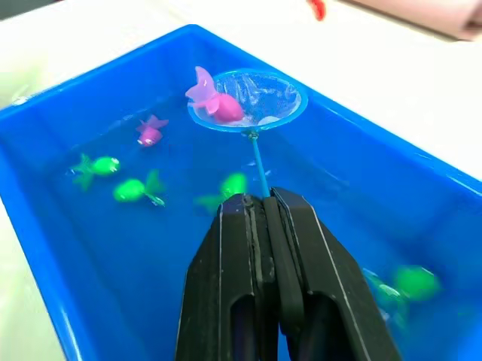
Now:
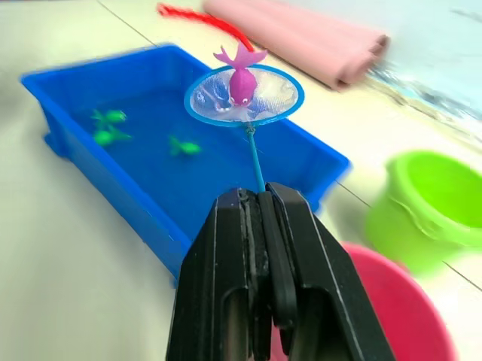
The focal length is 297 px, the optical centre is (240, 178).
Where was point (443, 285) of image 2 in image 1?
out of view
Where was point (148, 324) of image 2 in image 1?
out of view
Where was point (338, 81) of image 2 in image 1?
[468, 24]
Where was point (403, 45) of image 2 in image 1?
out of view
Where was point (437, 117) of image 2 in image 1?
out of view
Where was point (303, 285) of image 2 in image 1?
on the gripper
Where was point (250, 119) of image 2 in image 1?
moved
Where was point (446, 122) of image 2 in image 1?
out of view
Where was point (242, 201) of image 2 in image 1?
on the gripper
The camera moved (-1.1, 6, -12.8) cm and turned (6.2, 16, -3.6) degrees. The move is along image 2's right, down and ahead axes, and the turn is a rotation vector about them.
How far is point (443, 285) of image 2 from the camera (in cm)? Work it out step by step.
Match in image 1: out of view, so can't triangulate
Depth ≈ 28.2 cm
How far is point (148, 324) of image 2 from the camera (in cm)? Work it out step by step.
Match in image 1: out of view, so can't triangulate
Depth ≈ 22.5 cm
